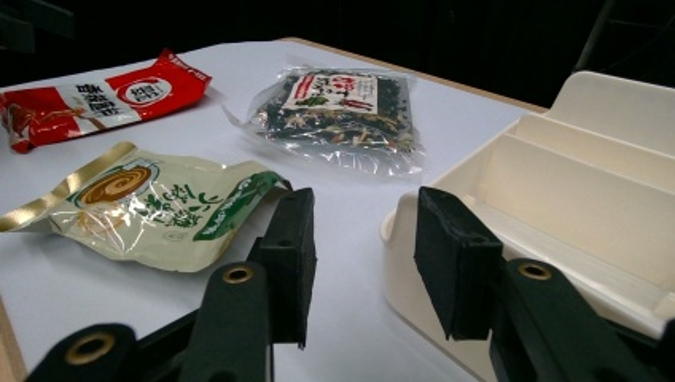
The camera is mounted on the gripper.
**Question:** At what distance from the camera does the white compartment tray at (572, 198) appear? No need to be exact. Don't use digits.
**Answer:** twenty-three centimetres

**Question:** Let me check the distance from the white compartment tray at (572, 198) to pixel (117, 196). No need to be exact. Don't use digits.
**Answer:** thirty-one centimetres

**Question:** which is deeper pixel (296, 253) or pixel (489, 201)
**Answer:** pixel (489, 201)

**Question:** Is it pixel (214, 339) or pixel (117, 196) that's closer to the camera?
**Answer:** pixel (214, 339)

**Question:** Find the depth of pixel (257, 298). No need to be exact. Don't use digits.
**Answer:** six centimetres

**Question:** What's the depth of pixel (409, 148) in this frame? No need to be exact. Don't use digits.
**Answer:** thirty-one centimetres

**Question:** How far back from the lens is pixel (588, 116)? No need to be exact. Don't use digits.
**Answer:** twenty-six centimetres

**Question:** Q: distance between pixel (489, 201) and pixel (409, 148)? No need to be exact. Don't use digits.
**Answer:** eight centimetres

